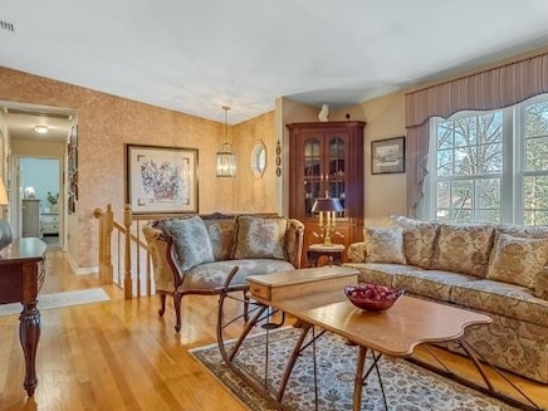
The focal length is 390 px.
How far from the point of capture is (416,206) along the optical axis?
4069 mm

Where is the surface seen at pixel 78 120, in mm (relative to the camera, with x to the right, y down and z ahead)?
(-2768, -1220, 5953)

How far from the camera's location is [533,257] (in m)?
2.53

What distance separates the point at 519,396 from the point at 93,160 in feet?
19.3

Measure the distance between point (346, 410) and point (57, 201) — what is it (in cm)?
1134

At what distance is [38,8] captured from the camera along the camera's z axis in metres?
3.78

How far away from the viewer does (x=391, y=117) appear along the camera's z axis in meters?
4.46

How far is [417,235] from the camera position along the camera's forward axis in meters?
3.48

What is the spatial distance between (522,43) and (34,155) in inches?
363

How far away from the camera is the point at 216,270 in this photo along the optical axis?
3.45 m

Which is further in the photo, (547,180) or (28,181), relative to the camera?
(28,181)

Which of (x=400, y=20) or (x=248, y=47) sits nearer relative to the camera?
(x=400, y=20)

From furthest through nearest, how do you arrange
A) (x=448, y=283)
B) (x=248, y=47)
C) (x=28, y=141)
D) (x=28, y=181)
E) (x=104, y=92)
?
(x=28, y=181)
(x=28, y=141)
(x=104, y=92)
(x=248, y=47)
(x=448, y=283)

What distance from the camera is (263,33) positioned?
3.47m

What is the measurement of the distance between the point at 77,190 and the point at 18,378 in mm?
3913

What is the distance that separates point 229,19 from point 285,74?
44.8 inches

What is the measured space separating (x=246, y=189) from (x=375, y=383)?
468 cm

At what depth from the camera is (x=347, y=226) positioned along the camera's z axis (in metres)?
4.77

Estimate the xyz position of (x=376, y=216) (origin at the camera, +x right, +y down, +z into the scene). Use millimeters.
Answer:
(1261, 140, 4636)

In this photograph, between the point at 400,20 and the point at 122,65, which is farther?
the point at 122,65

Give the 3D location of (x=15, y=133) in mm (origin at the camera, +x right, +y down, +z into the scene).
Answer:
(-5007, -1393, 8257)

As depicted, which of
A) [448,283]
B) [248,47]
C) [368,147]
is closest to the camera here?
[448,283]

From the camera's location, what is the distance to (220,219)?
13.7 feet
